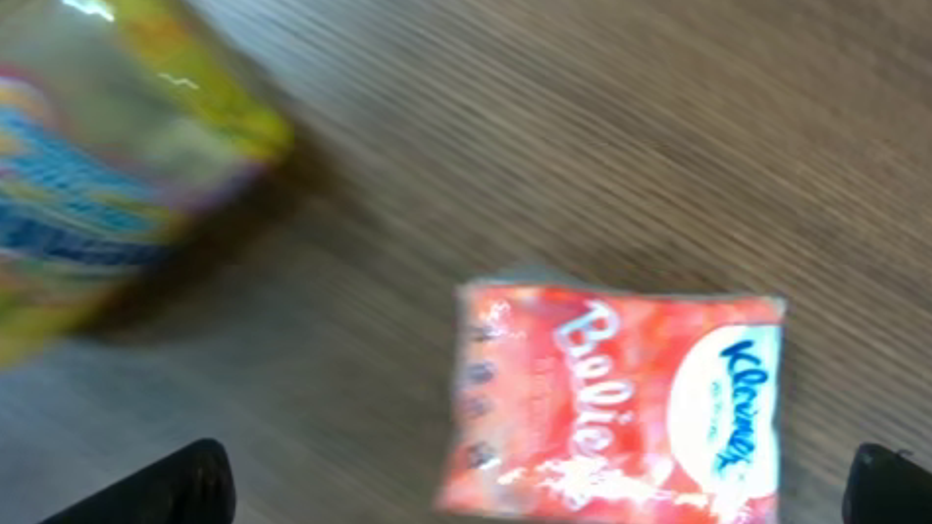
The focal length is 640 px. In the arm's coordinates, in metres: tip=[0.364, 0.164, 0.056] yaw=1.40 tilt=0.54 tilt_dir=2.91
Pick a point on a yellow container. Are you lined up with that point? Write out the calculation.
Yellow container: pixel (99, 126)
Going straight down, the gripper lands at: (532, 427)
Error right in the picture: about -0.085 m
Error up in the picture: about 0.058 m
Picture right, in the arm's axes = (cos(yaw), sin(yaw)) = (cos(1.40), sin(1.40)) = (0.170, 0.985)
Picture up, in the arm's axes = (-sin(yaw), cos(yaw)) = (-0.985, 0.170)
Move = error right * picture right + error up * picture up = -0.085 * (0.170, 0.985) + 0.058 * (-0.985, 0.170) = (-0.072, -0.074) m
Goal = tip + move = (0.364, 0.164) + (-0.072, -0.074) = (0.292, 0.090) m
Length of the move = sqrt((-0.072)^2 + (-0.074)^2) = 0.103 m
Lined up (within 0.02 m)? 0.103 >= 0.02, so no
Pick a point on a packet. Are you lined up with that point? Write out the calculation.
Packet: pixel (617, 381)
Going straight down, the gripper lands at: (532, 427)
Error right in the picture: about 0.017 m
Error up in the picture: about 0.010 m
Picture right, in the arm's axes = (cos(yaw), sin(yaw)) = (cos(1.40), sin(1.40)) = (0.170, 0.985)
Picture up, in the arm's axes = (-sin(yaw), cos(yaw)) = (-0.985, 0.170)
Move = error right * picture right + error up * picture up = 0.017 * (0.170, 0.985) + 0.010 * (-0.985, 0.170) = (-0.007, 0.018) m
Goal = tip + move = (0.364, 0.164) + (-0.007, 0.018) = (0.357, 0.182) m
Length of the move = sqrt((-0.007)^2 + 0.018^2) = 0.019 m
Lined up (within 0.02 m)? 0.019 < 0.02, so yes
